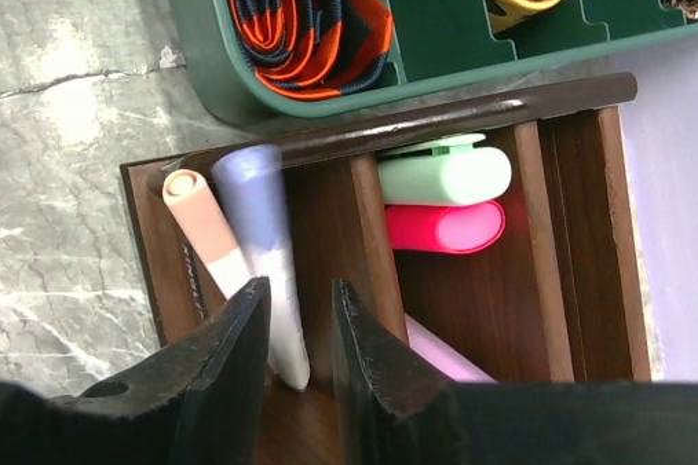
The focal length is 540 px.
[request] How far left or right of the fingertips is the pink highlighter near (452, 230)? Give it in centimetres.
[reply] 4.4 centimetres to the right
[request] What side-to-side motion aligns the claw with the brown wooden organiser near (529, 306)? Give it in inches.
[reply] 2.7 inches to the right
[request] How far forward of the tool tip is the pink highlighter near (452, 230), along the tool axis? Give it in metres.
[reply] 0.017 metres
